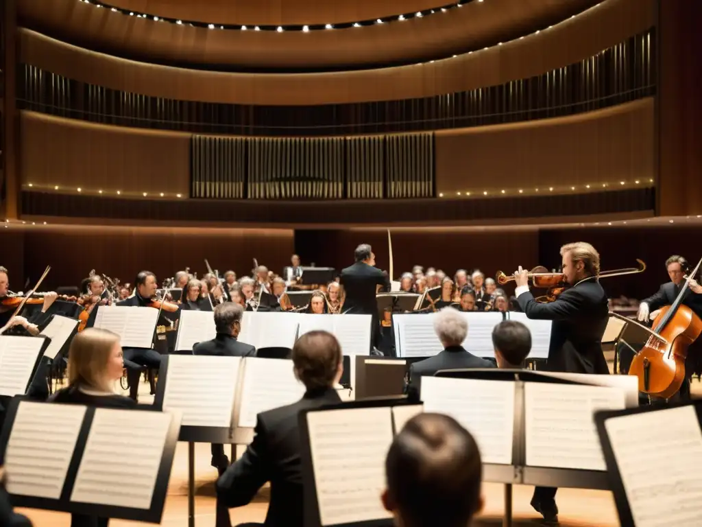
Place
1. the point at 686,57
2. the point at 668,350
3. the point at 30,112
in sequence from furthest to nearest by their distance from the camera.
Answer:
the point at 30,112
the point at 686,57
the point at 668,350

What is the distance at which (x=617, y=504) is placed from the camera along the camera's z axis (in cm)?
243

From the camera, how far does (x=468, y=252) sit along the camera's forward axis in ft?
56.6

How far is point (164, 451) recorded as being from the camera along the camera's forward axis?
2.91m

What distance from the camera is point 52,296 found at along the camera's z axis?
24.0ft

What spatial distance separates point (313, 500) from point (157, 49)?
51.7 ft

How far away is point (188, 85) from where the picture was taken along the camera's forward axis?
17.5 metres

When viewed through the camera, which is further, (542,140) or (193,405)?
(542,140)

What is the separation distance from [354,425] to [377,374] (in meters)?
3.27

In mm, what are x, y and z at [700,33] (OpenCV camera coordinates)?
(4647, -3051, 10914)

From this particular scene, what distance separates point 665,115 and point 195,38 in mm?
9827

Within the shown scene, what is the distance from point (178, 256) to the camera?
1742 cm

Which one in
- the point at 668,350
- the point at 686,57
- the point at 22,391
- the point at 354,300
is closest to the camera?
the point at 22,391

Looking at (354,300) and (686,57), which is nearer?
(354,300)

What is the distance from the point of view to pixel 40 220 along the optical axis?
14180 millimetres

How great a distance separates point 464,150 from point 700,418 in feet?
46.7

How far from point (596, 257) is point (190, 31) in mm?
13847

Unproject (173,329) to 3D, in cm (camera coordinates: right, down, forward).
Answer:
(-189, 70, 872)

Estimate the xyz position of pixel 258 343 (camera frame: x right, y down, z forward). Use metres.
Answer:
(-0.76, 0.65, 6.72)

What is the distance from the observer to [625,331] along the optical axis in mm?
8578

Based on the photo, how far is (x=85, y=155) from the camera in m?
15.6

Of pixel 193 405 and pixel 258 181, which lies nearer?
pixel 193 405

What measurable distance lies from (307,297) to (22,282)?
750cm
